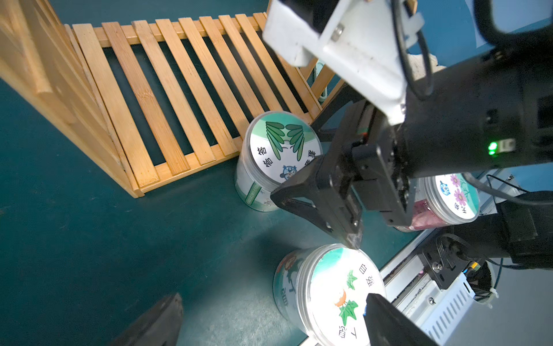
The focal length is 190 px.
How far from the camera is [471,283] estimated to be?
1.091 ft

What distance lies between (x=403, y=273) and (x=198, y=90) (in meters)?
0.38

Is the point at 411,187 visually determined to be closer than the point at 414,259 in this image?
Yes

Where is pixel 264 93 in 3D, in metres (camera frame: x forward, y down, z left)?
(0.282, -0.128, 0.012)

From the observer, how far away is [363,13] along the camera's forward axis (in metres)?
0.08

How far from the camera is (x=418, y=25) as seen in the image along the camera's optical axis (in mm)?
92

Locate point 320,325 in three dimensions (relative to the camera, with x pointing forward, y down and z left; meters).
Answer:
(0.152, 0.100, -0.038)

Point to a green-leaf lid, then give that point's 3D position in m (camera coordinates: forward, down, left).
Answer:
[281, 146], at (0.182, -0.036, -0.008)

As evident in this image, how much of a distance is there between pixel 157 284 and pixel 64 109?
0.16m

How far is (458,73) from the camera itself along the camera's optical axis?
105mm

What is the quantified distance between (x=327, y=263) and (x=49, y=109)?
195 mm

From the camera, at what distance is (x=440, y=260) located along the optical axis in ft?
1.00

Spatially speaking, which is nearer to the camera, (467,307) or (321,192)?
(321,192)

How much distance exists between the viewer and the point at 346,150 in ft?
0.38

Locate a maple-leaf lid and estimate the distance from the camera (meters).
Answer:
(344, 290), 0.166 meters

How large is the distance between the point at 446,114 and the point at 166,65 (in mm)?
288

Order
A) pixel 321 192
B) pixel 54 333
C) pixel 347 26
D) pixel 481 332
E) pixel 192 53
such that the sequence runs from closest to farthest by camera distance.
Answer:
1. pixel 347 26
2. pixel 321 192
3. pixel 54 333
4. pixel 192 53
5. pixel 481 332

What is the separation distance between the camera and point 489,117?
9.2 centimetres

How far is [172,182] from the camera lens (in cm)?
22.6
